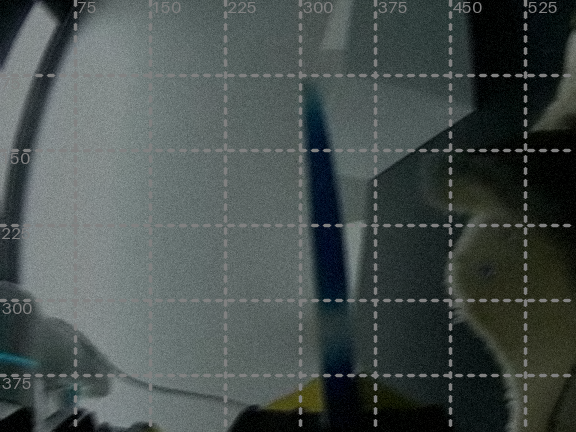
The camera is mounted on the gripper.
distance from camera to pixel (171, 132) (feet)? 5 ft.
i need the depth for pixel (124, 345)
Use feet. Depth: 5 ft.
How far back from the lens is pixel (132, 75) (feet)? 5 ft from the camera.
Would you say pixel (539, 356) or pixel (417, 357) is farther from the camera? Pixel (417, 357) is farther.
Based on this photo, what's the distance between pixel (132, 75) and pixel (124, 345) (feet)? Just about 5 ft.
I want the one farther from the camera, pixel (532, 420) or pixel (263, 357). I think pixel (263, 357).
